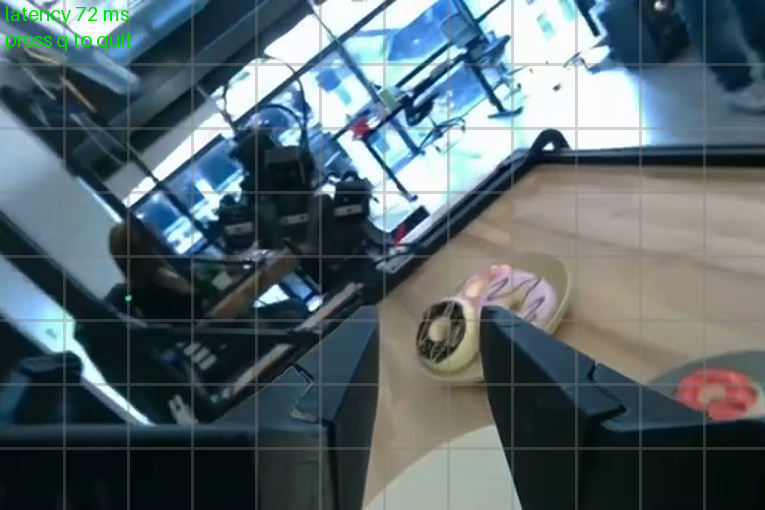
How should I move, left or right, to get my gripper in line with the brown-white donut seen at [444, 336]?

right

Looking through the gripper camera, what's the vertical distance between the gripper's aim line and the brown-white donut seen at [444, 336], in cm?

down: 20.9 centimeters

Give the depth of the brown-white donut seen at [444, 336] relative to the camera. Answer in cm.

approx. 50.9 centimeters

